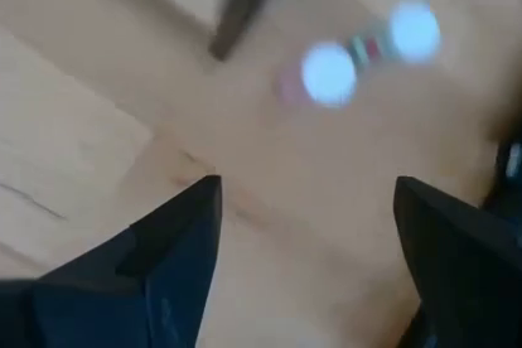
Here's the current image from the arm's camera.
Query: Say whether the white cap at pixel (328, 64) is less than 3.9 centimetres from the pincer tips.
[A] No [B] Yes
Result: [A] No
